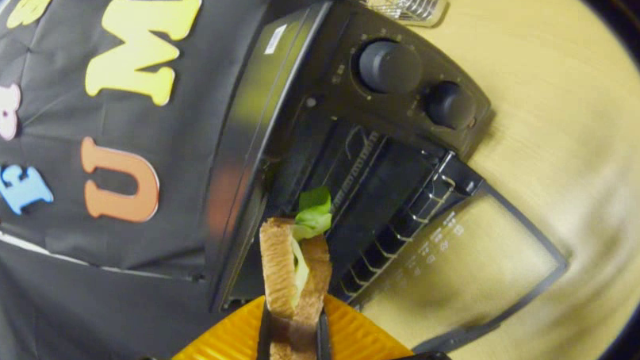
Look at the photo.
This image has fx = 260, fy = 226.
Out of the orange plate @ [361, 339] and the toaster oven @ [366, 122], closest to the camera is the orange plate.
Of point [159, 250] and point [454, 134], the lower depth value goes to point [454, 134].
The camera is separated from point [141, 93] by 52.0 centimetres.
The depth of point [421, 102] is 15.7 centimetres.
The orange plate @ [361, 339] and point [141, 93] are 74.1 centimetres apart.
